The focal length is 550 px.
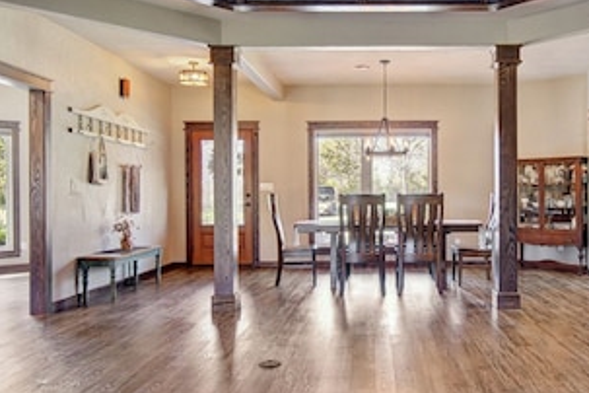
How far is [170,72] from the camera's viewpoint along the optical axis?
24.3ft

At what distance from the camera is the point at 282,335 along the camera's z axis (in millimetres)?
4192

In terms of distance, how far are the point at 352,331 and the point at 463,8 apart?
111 inches

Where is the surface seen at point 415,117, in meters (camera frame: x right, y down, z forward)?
(1.78, -1.14, 7.87)

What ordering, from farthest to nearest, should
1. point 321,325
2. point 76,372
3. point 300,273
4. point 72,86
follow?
point 300,273 > point 72,86 > point 321,325 > point 76,372

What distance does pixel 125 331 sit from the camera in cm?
455

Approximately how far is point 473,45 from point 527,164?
2866 mm

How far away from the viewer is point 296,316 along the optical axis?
4.83 meters

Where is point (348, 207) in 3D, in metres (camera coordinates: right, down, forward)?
(0.57, 0.10, 5.48)

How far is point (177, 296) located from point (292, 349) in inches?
99.0

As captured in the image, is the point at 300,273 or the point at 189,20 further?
the point at 300,273

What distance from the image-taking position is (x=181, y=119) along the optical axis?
8319 millimetres

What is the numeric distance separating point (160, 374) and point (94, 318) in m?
1.90

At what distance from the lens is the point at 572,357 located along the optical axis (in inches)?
133

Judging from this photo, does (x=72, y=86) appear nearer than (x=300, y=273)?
Yes

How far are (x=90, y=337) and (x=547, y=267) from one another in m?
5.65

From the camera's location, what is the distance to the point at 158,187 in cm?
791

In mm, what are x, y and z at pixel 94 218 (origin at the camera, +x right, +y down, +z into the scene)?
(-1999, 227, 6036)

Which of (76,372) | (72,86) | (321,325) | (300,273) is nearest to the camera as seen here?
(76,372)

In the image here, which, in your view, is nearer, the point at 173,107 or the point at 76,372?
the point at 76,372

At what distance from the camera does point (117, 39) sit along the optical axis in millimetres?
5828

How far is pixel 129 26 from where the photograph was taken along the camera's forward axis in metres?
4.75

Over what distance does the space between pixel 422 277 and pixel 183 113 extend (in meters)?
4.15
